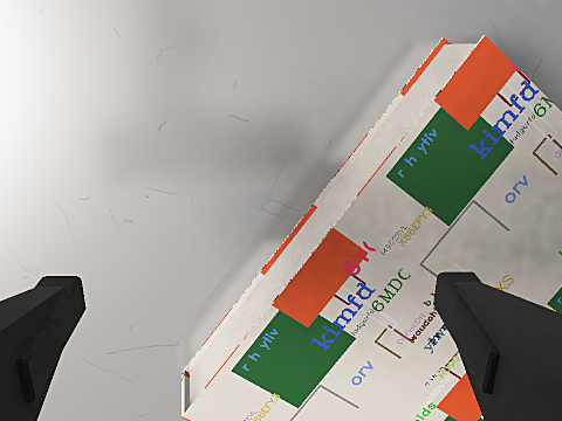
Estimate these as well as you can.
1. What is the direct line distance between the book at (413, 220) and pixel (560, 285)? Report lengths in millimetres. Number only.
66
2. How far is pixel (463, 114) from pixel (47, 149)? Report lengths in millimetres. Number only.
135
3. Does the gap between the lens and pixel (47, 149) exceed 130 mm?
Yes.
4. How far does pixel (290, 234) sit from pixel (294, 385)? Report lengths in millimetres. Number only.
54
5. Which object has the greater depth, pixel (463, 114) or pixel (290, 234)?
pixel (290, 234)
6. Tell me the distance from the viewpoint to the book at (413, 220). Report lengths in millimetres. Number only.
172
